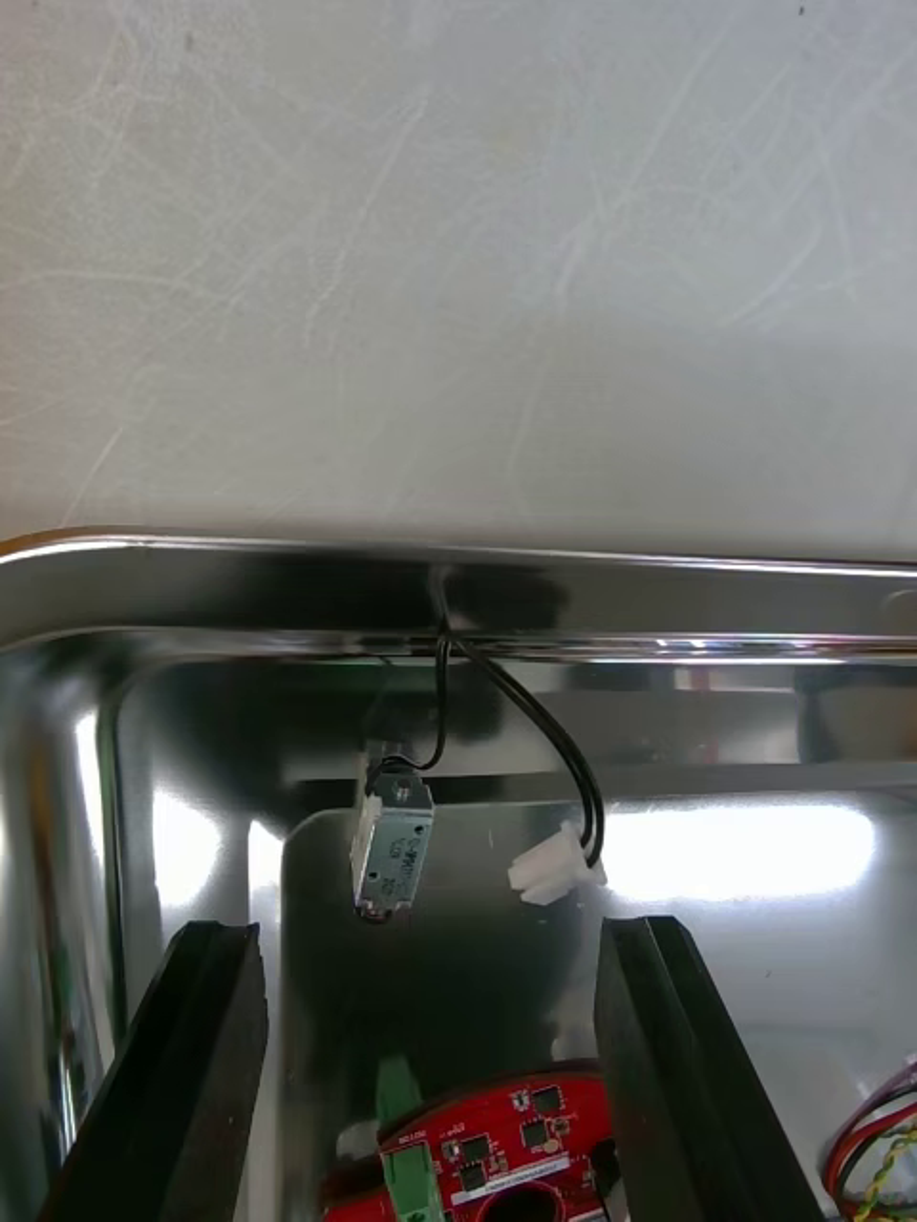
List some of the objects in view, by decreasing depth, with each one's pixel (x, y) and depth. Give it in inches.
- red circuit board: [541, 1129], 6.6 in
- white plastic connector: [554, 865], 5.9 in
- colored wire bundle: [574, 758], 5.6 in
- shiny metal tray: [184, 722], 4.9 in

